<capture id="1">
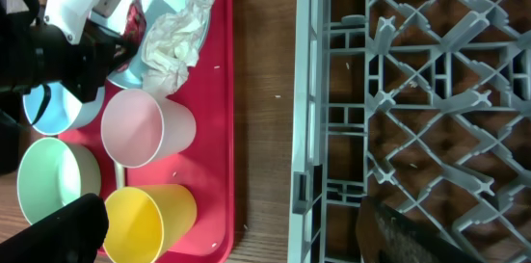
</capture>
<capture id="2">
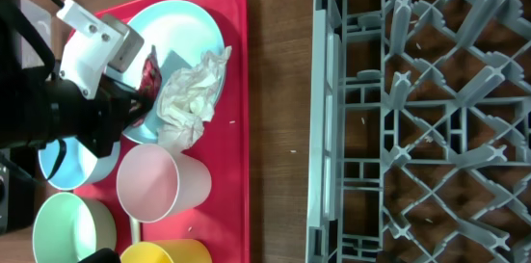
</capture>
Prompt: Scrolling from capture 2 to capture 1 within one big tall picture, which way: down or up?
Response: down

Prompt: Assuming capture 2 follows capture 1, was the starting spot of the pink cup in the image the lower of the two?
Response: no

